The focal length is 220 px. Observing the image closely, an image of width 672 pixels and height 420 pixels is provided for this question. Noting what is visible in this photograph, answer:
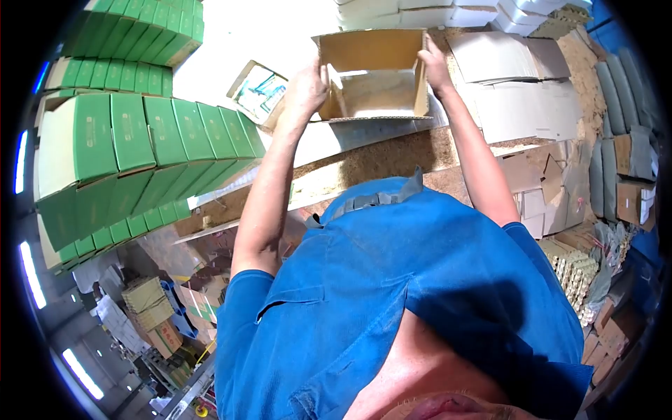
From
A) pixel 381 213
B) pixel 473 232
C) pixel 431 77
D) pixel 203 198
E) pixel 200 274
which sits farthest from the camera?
pixel 200 274

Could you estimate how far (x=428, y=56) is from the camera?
29.7cm

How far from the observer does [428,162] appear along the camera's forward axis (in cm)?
65.2

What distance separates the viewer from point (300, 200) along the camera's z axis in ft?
2.57

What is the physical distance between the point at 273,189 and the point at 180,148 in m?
0.26

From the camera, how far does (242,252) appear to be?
1.000ft

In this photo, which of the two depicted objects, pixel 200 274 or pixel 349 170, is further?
pixel 200 274

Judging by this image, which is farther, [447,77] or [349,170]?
[349,170]

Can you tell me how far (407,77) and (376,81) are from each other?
0.10 m

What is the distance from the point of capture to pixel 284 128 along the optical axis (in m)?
0.33

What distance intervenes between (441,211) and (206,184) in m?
0.61

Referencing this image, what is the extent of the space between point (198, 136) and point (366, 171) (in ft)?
1.66

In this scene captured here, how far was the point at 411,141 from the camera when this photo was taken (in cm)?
64.3

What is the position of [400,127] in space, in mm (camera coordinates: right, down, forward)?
(169, -245, 610)

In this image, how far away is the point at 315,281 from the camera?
0.18 meters

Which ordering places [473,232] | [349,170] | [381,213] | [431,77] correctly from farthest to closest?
[349,170] → [431,77] → [381,213] → [473,232]

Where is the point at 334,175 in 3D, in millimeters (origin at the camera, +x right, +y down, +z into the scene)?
(-36, -108, 730)

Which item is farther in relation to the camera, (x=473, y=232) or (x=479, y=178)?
(x=479, y=178)

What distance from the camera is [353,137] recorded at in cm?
63.4

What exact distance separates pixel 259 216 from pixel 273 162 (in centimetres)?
9.1

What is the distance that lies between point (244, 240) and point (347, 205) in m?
0.17

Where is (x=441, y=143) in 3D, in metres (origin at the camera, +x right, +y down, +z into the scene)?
(0.315, -0.209, 0.632)

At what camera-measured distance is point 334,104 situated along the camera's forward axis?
24.67 inches
